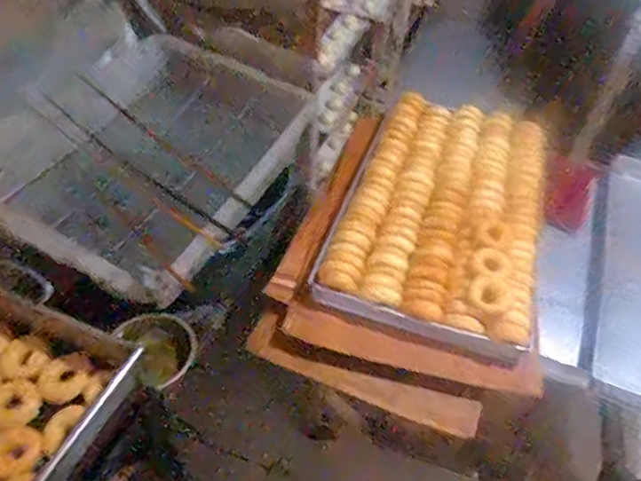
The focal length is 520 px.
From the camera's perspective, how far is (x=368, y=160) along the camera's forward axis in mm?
1090

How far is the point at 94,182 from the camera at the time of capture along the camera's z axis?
1039mm

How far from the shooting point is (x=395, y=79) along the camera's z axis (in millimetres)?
2397

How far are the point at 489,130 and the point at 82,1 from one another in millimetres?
1000

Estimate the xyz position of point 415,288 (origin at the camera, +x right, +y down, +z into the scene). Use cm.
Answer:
(16.1, 8.2, 87.6)

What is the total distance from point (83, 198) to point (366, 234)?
55.5 cm

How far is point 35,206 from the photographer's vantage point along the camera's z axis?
3.141 ft

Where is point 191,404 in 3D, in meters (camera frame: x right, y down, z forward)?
(-0.233, 0.295, 0.935)

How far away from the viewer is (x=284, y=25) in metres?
1.353

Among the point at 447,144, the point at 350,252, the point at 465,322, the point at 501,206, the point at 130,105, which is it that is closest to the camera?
the point at 465,322

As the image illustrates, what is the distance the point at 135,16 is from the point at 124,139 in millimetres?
382

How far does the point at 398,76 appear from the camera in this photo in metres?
2.384

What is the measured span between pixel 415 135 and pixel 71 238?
744 millimetres

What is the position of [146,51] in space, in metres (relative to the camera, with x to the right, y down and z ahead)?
(-0.423, -0.459, 1.263)

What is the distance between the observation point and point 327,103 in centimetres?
166.9

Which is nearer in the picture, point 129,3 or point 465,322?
point 465,322

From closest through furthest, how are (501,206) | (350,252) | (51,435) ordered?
(51,435)
(350,252)
(501,206)

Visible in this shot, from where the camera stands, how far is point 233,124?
127.8 cm

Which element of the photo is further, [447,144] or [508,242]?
[447,144]

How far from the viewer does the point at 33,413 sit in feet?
2.419

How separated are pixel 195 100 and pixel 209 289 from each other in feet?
1.738

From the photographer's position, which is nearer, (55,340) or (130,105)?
(55,340)

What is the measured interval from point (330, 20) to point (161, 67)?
528 mm
